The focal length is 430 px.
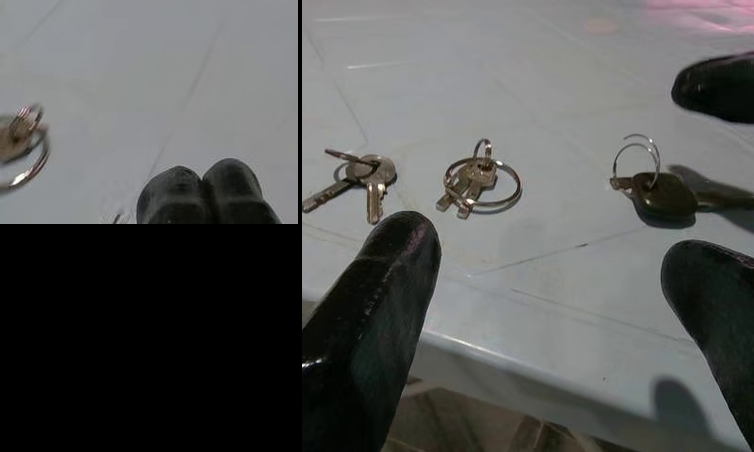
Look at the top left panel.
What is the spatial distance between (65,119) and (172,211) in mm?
143

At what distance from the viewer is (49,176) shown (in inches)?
7.12

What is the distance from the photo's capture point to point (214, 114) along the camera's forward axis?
0.655 ft

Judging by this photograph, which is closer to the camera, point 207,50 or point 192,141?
point 192,141

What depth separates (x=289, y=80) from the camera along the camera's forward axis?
212mm

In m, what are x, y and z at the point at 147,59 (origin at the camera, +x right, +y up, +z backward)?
(-0.001, 0.028, -0.235)

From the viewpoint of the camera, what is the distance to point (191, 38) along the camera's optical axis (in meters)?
0.244

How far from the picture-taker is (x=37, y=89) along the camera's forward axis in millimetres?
224

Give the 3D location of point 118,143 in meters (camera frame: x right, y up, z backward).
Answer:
(-0.014, -0.015, -0.191)

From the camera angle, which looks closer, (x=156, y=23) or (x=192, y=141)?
(x=192, y=141)

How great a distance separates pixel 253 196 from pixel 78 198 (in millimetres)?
107

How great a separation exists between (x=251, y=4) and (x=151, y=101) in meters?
0.101

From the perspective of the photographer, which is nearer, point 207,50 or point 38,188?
point 38,188

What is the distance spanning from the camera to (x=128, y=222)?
16.0 centimetres

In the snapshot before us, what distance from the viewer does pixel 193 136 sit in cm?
19.0

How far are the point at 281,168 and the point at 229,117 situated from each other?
0.036 meters

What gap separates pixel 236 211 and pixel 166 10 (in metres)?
0.212

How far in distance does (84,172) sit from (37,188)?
0.066ft

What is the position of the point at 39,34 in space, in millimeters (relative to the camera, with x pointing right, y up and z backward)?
(-64, 45, -262)

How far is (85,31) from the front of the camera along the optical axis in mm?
260

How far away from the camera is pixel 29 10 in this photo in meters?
0.285
